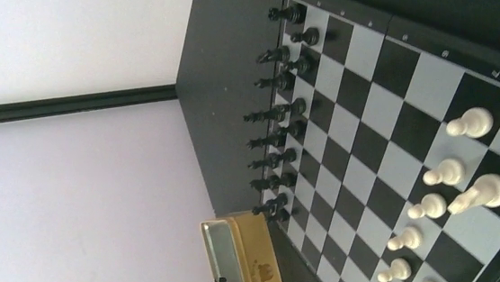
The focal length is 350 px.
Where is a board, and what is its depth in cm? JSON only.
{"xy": [382, 90], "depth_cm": 24.9}
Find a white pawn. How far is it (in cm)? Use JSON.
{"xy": [477, 122], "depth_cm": 18.5}
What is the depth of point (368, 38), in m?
0.25
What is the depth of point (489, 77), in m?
0.18
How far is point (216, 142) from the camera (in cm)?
65.7
